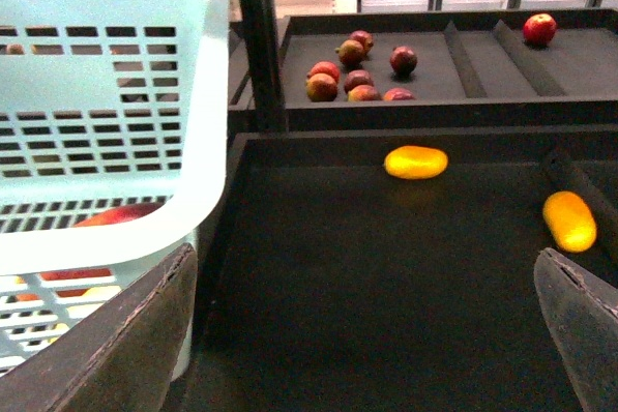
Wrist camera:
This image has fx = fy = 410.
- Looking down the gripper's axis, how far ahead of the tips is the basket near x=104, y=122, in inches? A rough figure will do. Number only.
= 11
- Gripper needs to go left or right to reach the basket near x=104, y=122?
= left
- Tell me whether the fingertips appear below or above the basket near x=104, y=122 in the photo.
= below
